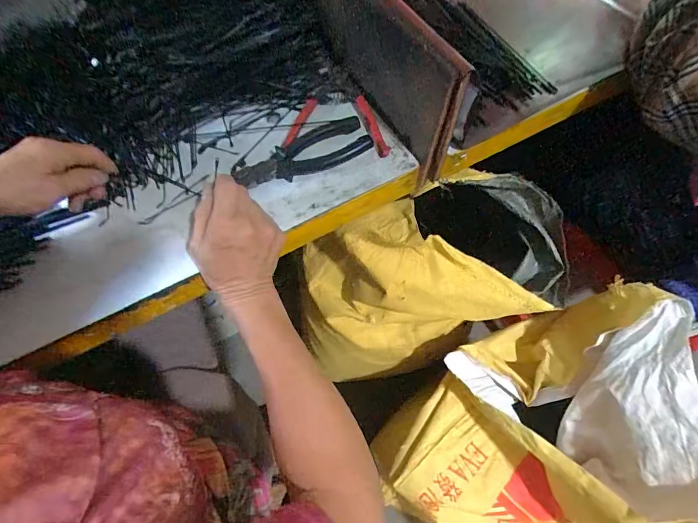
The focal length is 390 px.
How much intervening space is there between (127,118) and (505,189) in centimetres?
49.4

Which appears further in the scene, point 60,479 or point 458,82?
point 458,82

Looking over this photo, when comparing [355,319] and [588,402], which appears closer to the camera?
[588,402]

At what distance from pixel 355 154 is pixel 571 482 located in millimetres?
459

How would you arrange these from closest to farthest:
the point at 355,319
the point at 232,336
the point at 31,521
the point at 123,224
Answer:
the point at 31,521 < the point at 123,224 < the point at 355,319 < the point at 232,336

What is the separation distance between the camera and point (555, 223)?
0.580 metres

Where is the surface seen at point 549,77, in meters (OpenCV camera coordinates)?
(0.245, -0.225, 0.478)

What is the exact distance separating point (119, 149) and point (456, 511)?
661mm

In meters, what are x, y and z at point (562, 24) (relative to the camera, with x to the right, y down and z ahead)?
(0.296, -0.328, 0.540)

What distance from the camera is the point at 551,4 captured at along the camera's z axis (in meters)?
0.561

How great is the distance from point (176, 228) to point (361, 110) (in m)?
0.240

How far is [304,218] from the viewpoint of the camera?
39.2 cm

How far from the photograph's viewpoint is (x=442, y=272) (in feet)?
1.727

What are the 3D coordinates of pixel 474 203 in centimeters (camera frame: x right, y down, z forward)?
(18.6, -8.6, 57.9)

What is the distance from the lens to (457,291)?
0.528 metres

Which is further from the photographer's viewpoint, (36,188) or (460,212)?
(460,212)

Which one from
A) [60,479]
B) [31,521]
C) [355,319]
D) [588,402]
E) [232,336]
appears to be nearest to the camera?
[31,521]

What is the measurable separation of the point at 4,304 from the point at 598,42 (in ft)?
2.442

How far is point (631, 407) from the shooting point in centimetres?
46.9

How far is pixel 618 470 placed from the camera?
50.1 cm

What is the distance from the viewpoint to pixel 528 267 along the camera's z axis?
602mm

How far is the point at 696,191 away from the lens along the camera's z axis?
0.478 m

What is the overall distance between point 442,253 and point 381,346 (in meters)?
0.248
